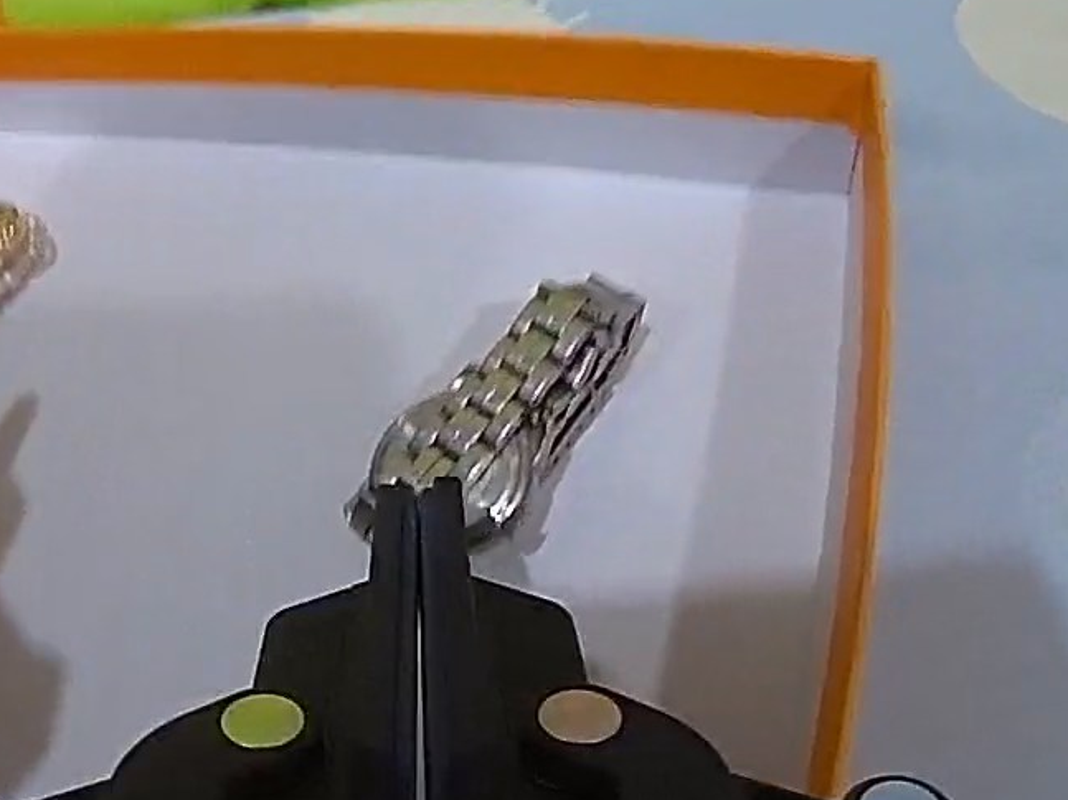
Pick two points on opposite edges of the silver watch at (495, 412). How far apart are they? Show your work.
Real size ≈ 2.1 cm
Edge pixels: (450, 380), (564, 462)
Apparent size = √((564 − 450)² + (462 − 380)²) = 140 px
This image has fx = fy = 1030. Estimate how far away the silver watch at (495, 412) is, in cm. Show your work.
Distance from the camera = focal length × real size ÷ apparent size = 1030 × 2.1 ÷ 140 = 15.4 cm
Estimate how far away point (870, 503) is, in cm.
10.7
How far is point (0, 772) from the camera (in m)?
0.135
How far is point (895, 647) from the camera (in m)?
0.121
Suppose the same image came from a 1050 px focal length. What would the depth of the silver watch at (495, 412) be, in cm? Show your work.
Distance from the camera = focal length × real size ÷ apparent size = 1050 × 2.1 ÷ 140 = 15.8 cm
